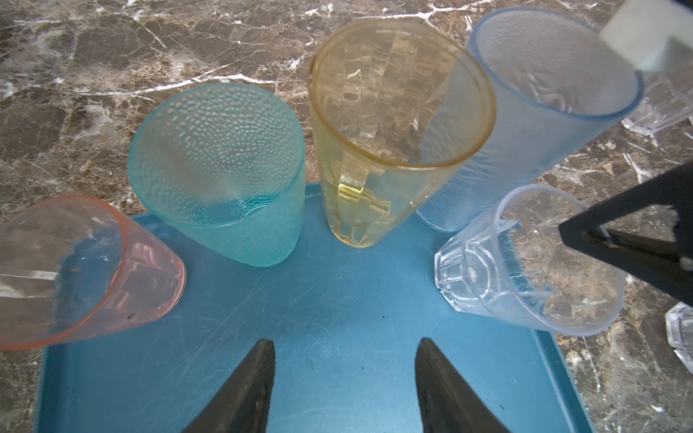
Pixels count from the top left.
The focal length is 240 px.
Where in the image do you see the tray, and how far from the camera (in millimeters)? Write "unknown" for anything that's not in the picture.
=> <338, 307>, 205 millimetres
